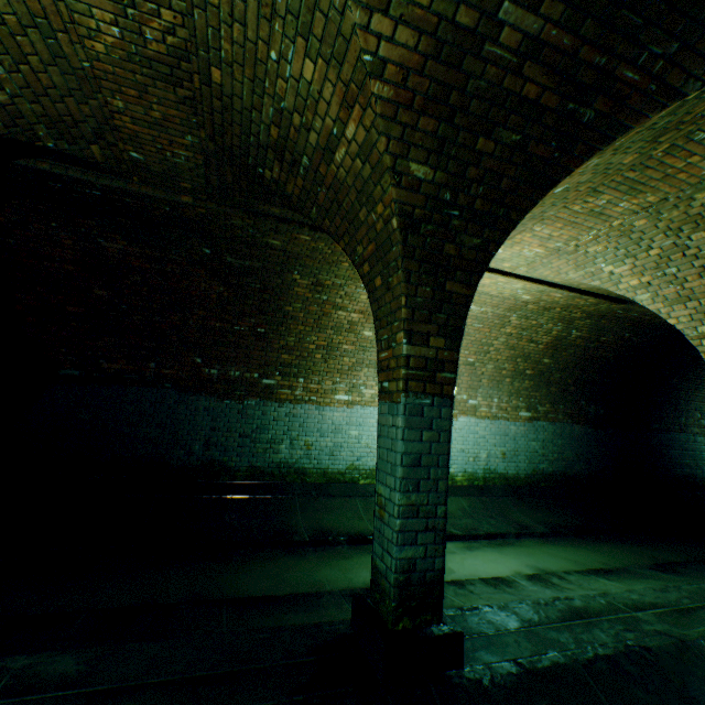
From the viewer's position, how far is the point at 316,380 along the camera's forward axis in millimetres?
7559

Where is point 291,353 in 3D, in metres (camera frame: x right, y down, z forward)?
(-1.28, 0.01, 7.37)

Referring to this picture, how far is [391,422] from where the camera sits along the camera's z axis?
2.81 meters

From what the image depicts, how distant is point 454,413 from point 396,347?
6.30 metres

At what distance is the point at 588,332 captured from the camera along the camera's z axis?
8.77 m

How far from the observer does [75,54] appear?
283 centimetres

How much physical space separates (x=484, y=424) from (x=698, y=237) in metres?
5.63

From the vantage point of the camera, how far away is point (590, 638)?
9.67ft

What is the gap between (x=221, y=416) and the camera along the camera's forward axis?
22.6ft

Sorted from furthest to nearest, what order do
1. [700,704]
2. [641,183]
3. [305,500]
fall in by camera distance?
[305,500] > [641,183] > [700,704]

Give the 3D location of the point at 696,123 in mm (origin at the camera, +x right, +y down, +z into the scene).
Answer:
(2947, -1957, 3018)

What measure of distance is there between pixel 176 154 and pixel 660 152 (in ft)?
16.2

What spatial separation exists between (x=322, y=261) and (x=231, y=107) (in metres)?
3.24

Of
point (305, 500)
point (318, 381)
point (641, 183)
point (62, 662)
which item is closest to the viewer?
point (62, 662)

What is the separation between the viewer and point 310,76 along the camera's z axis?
2492 mm

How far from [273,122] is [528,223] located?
3.40 metres

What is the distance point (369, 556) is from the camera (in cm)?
550

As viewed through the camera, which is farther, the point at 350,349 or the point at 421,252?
the point at 350,349

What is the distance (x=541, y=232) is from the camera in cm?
492

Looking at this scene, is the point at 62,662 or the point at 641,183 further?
the point at 641,183

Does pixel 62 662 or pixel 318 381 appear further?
pixel 318 381

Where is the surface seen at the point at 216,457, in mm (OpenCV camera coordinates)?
(-2617, 2024, 6781)

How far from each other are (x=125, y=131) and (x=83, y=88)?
517 millimetres
